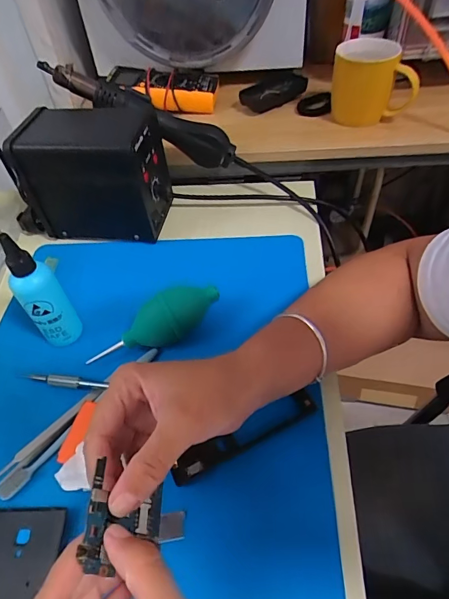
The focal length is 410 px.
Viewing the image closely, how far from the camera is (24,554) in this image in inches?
12.18

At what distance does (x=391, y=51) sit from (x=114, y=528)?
63.7cm

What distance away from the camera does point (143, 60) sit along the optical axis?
65.7cm

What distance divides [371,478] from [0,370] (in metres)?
0.46

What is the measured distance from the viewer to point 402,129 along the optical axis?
22.64 inches

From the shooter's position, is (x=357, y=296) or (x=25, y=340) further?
(x=25, y=340)

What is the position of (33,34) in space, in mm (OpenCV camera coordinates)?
(-275, -381, 587)

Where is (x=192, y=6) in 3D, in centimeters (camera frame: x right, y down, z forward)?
(-5.0, -45.4, 63.3)

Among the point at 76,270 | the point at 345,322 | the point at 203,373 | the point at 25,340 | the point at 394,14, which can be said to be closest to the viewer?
the point at 203,373

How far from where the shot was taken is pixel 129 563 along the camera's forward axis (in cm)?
20.1

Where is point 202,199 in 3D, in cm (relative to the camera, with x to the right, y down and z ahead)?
(-3.0, -13.7, 55.5)

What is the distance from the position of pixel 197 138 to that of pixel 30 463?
0.41 meters

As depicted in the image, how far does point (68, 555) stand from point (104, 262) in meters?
0.38

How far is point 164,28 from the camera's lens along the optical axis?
0.60 meters

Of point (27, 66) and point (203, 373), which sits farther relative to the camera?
point (27, 66)

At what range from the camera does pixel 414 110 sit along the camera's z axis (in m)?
0.60

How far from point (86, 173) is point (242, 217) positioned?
0.21 metres

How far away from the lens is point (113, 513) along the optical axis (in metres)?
0.23

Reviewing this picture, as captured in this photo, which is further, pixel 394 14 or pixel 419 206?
pixel 419 206

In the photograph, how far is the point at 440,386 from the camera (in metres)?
0.58

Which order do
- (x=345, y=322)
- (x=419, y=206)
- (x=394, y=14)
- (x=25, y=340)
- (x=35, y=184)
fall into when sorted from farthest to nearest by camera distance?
1. (x=419, y=206)
2. (x=394, y=14)
3. (x=35, y=184)
4. (x=25, y=340)
5. (x=345, y=322)

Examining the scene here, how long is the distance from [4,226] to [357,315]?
0.50 m

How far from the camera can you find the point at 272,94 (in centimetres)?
64.5
